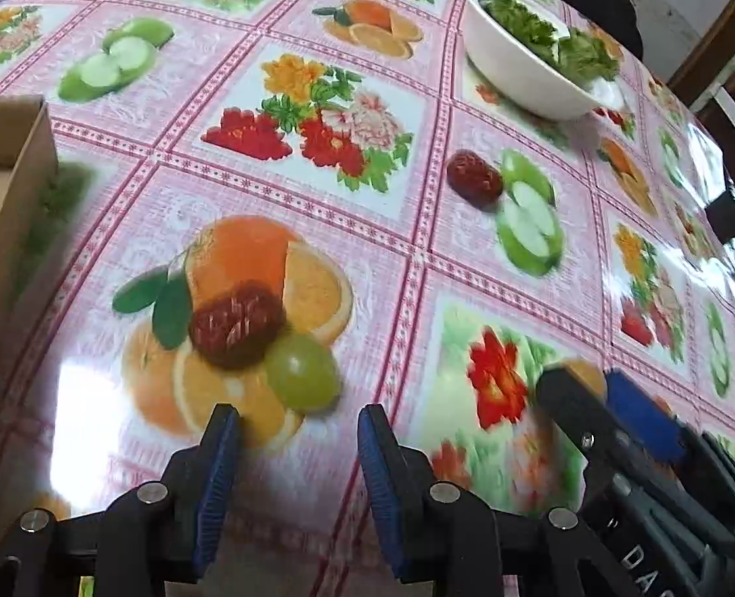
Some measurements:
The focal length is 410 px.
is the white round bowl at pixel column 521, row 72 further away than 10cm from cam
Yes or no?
yes
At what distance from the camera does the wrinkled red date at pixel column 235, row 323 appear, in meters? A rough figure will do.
0.12
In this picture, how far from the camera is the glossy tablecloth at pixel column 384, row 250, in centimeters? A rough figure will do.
17
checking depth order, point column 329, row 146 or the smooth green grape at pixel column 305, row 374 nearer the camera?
smooth green grape at pixel column 305, row 374
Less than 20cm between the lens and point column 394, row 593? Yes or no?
yes
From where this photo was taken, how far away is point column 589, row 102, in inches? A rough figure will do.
9
